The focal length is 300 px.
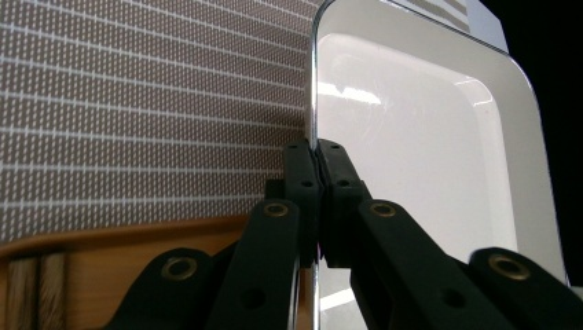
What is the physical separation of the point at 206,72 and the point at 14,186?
8.7cm

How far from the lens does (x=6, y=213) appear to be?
96mm

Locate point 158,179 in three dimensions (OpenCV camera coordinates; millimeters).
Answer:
(-55, 6, 124)

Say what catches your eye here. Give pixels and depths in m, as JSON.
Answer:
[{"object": "placemat", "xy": [138, 103], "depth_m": 0.125}, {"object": "dish", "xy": [413, 150], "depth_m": 0.188}]

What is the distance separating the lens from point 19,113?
0.102 meters

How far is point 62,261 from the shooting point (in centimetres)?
9.6

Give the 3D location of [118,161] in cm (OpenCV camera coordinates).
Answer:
(-6.8, -0.1, 11.7)

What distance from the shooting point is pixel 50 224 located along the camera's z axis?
102 millimetres

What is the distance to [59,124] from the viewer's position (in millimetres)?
108

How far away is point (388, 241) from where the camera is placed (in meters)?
0.063

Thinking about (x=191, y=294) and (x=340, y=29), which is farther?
(x=340, y=29)

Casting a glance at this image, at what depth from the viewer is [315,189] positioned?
7.9 centimetres

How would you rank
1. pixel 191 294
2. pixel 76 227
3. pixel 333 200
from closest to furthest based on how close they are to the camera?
pixel 191 294 → pixel 333 200 → pixel 76 227

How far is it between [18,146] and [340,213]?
0.359 ft

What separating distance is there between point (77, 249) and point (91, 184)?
0.024 m

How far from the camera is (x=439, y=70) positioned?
209mm

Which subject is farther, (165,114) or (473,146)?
(473,146)
